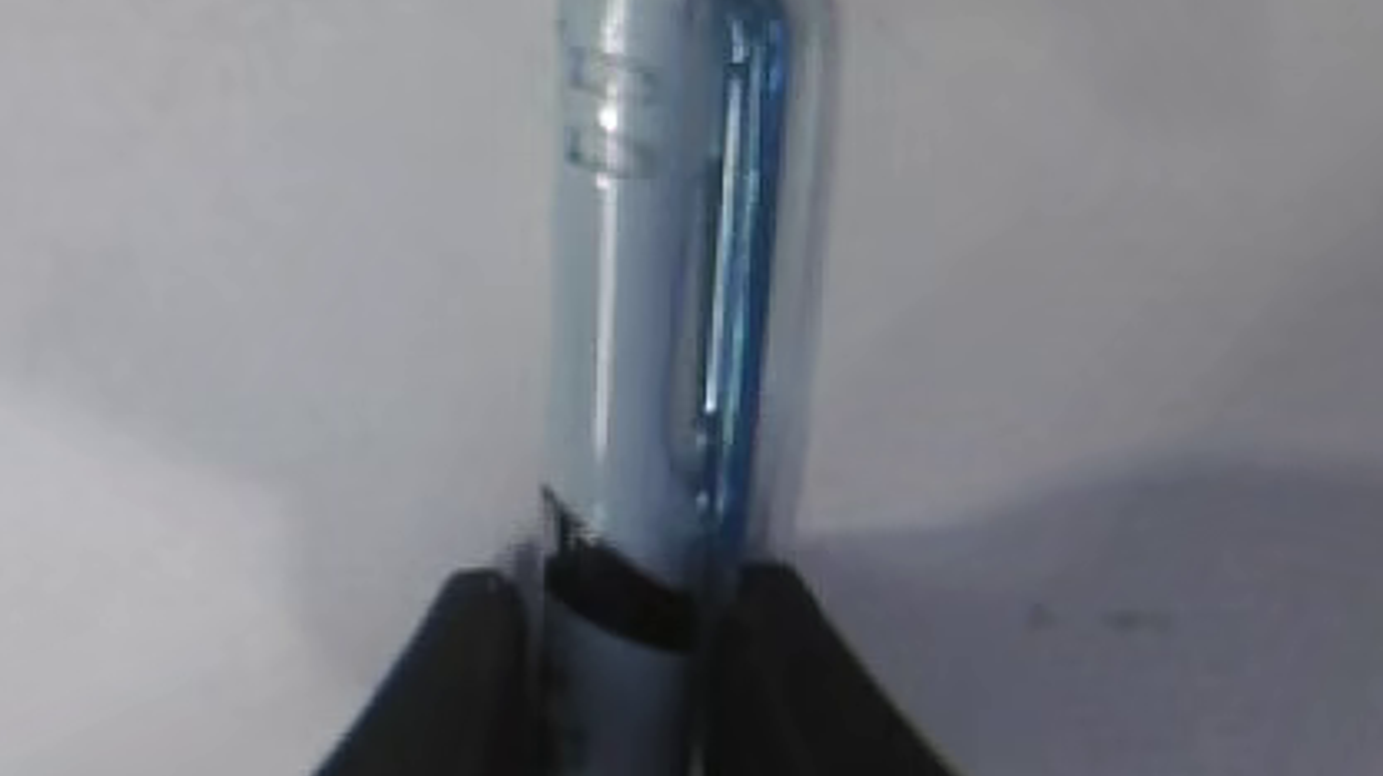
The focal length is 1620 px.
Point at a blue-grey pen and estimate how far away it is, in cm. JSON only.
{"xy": [671, 24], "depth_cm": 10.4}
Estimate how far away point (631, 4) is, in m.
0.104
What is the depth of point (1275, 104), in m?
0.110
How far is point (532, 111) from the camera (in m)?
0.116
